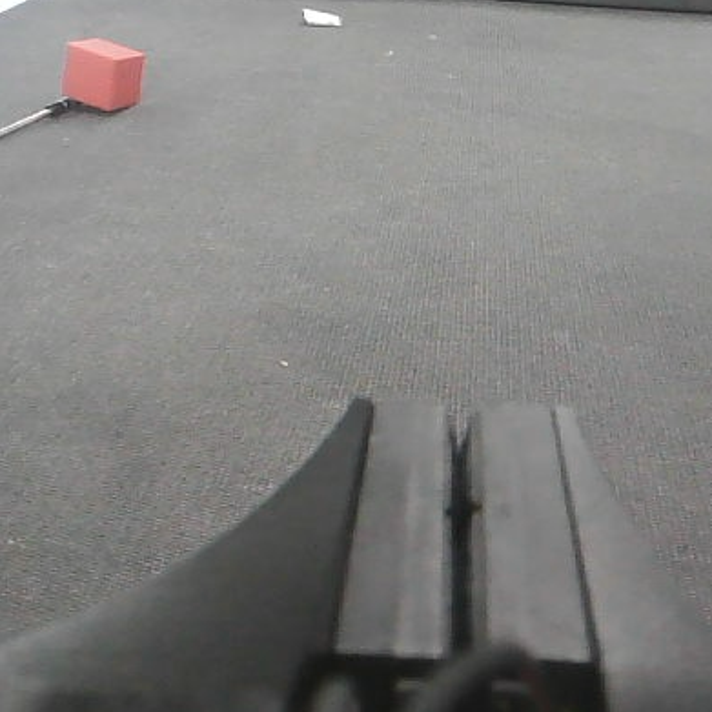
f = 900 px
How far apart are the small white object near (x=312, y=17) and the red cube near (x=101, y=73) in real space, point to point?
0.304 m

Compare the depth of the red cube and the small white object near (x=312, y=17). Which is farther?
the small white object

